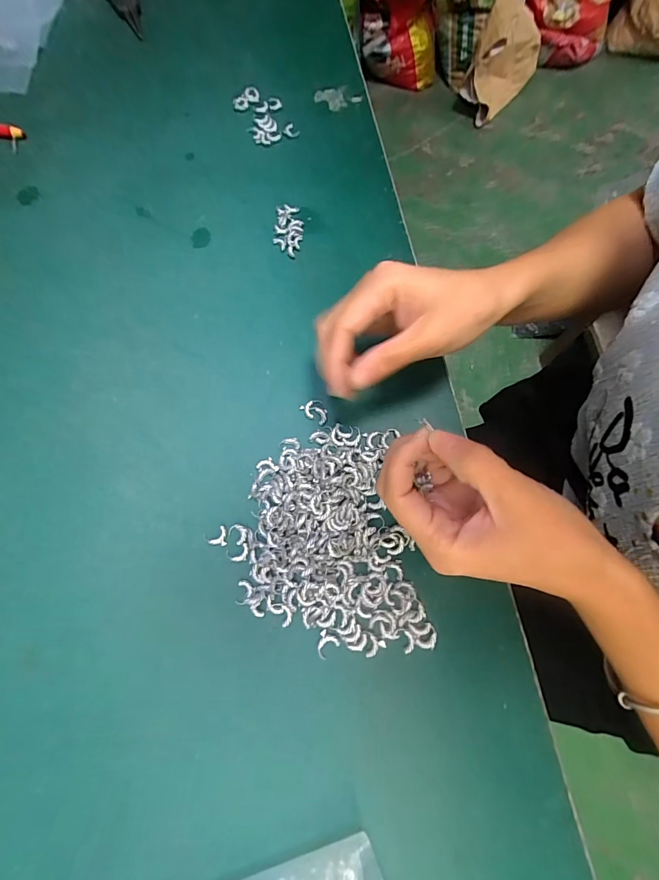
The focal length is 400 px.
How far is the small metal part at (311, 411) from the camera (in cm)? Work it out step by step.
Endpoints: (307, 402), (324, 424)
True span ≈ 2.1 cm
Apparent span = sqrt((324 - 307)^2 + (424 - 402)^2) = 28 px
Depth = focal length * true span / apparent span = 400 * 2.1 / 28 = 30.0 cm
